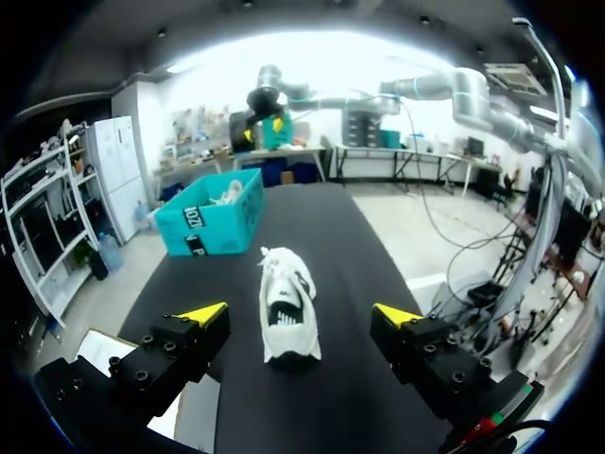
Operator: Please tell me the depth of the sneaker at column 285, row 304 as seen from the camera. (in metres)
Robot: 0.32
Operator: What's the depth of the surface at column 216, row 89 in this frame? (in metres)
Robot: 2.44
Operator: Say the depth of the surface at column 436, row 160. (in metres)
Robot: 3.14
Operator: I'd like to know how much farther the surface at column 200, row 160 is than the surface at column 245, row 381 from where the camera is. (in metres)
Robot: 2.35
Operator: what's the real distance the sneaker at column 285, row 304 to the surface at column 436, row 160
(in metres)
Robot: 4.19
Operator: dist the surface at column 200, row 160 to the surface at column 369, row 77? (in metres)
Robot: 2.97
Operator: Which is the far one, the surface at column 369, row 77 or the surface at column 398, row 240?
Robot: surface at column 369, row 77
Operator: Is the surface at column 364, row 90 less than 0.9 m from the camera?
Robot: yep
